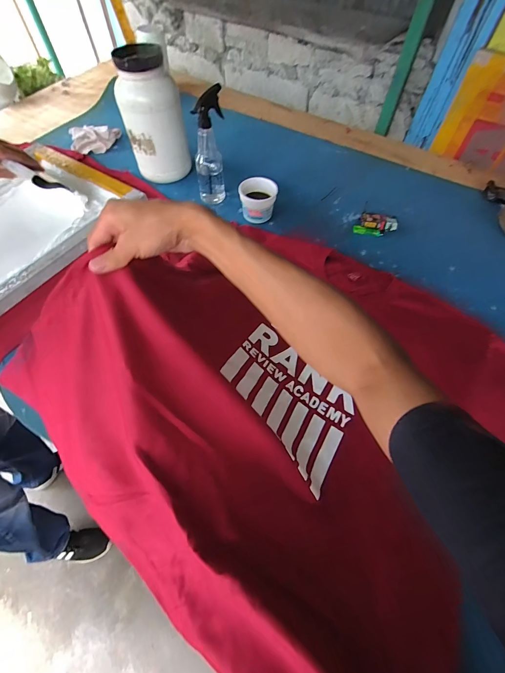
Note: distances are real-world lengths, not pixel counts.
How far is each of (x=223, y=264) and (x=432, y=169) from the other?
960 millimetres

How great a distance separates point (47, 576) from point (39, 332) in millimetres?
1231

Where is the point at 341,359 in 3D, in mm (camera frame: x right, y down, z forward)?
(83, 21, 285)

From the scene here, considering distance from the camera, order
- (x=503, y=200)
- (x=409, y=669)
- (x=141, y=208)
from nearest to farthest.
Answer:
(x=141, y=208)
(x=409, y=669)
(x=503, y=200)

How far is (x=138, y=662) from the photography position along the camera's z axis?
1003mm

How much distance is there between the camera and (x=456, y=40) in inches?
34.39

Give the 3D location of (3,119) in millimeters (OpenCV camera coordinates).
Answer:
(-868, -754, 1060)

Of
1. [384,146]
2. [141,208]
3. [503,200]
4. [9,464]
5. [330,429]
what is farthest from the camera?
[9,464]

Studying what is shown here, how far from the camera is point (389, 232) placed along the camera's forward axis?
2.538 feet

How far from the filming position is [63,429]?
15.14 inches

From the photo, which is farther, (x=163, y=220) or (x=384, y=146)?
(x=384, y=146)

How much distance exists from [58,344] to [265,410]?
0.977ft

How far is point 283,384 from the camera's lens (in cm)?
55.4

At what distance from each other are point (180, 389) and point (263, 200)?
57.7cm

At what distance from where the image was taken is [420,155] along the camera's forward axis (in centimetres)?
94.7

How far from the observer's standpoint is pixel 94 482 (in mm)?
372

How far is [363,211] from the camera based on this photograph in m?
0.817

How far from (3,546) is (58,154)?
1.151m

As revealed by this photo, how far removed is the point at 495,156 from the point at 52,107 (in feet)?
4.911

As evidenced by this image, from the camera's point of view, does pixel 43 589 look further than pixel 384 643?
Yes

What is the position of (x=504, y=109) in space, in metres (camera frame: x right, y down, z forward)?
(0.706, -0.636, 0.854)

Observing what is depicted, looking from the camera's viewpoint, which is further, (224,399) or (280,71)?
(280,71)

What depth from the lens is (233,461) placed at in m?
0.381
